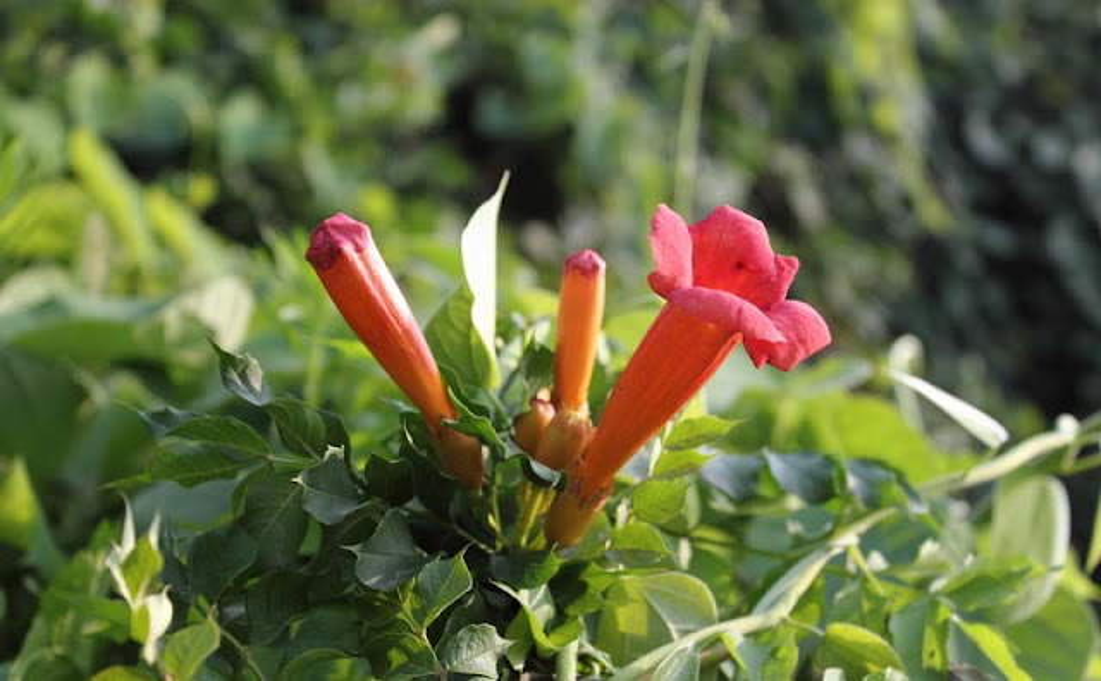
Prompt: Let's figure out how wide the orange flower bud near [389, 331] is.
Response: 1.1 centimetres.

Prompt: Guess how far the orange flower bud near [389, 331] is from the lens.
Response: 35.2 centimetres.

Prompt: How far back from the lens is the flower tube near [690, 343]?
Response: 34.2 centimetres.

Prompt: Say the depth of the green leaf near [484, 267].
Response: 36.6 centimetres.

